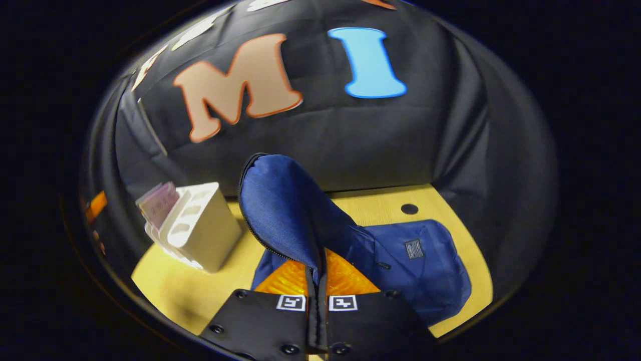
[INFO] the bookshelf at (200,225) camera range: 29.7 centimetres.
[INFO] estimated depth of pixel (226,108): 34.6 centimetres.
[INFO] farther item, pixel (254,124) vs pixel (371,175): Pixel (371,175).
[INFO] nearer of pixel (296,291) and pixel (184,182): Pixel (296,291).
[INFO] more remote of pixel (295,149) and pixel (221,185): Pixel (221,185).
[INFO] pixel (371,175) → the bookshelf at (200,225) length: 52.1 centimetres.
